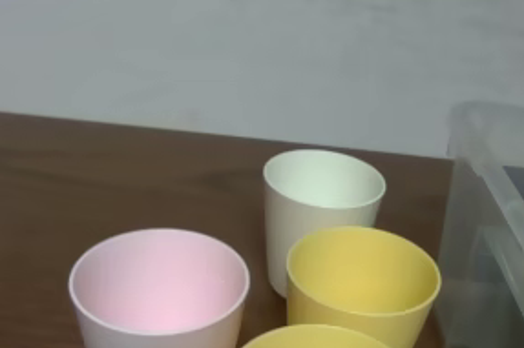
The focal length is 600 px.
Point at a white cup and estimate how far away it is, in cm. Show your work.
Pixel: (324, 186)
Edge pixels: (267, 224), (373, 219)
Size in pixels = sqrt((373 - 267)^2 + (224 - 219)^2) = 106 px
True size ≈ 6.4 cm
Distance from the camera = focal length * true size / size in pixels = 600 * 6.4 / 106 = 36.2 cm
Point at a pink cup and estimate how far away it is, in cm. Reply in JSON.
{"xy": [157, 281], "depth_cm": 29.4}
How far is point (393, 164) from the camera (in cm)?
59.1
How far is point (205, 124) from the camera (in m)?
0.582
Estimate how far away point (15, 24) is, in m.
0.518
